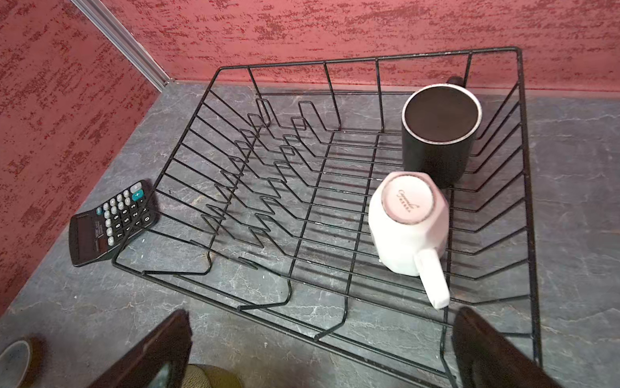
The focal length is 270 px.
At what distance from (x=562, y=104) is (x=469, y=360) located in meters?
0.45

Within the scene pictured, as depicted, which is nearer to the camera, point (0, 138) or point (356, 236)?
point (356, 236)

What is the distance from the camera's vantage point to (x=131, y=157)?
2.099 feet

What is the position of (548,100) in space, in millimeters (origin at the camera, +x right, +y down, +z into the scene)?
(346, -128, 372)

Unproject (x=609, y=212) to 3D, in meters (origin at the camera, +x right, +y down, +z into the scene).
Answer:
(0.343, 0.019, 0.300)

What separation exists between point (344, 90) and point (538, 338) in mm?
436

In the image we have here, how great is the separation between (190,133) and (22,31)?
35.2cm

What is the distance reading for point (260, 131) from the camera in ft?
1.77

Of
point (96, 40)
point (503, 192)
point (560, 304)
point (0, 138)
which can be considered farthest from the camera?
point (96, 40)

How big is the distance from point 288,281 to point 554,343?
0.30 m

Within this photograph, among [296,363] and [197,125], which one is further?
[197,125]

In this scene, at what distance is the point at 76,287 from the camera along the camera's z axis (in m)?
0.52

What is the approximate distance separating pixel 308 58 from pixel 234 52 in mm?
182

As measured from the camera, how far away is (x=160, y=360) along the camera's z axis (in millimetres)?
87

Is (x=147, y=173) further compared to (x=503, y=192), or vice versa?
(x=147, y=173)

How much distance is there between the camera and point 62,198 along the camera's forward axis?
25.38 inches

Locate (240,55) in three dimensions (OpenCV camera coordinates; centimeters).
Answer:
(-15.5, -28.9, 58.4)

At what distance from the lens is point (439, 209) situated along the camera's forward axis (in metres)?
0.23

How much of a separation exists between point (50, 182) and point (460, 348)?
0.82m

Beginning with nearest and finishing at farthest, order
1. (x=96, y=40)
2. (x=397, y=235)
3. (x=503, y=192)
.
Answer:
(x=397, y=235) → (x=503, y=192) → (x=96, y=40)

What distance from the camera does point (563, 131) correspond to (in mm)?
350

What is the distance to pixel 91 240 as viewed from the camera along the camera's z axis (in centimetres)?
51.6

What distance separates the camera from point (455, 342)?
9.3cm
